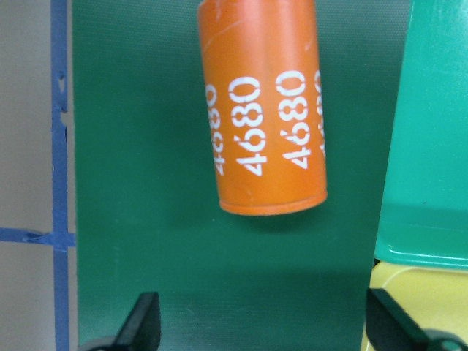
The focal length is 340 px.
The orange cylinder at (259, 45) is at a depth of 12 centimeters.
